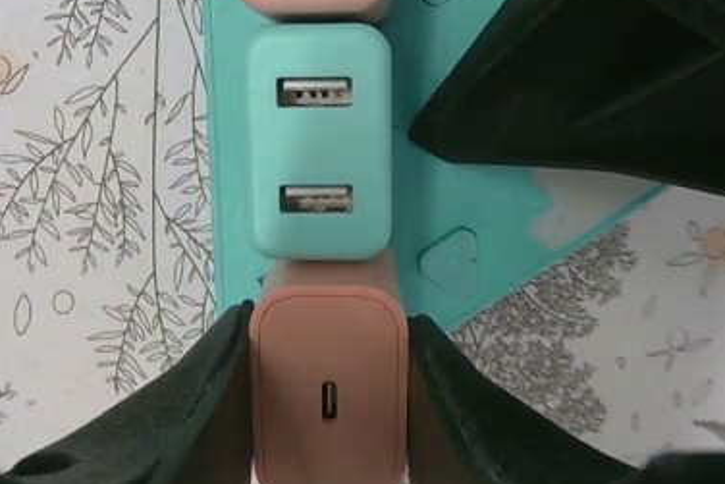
How wide is the teal plug, so I know how far to open the claw? Give it in cm. Leave out the unit. -> 2.3
What is the longest dimension of the teal plug? Give it in cm. Leave out the unit. -> 3.9
From this vantage point, how far off is the teal plug? Give it in cm. Leave out the unit. -> 12.4
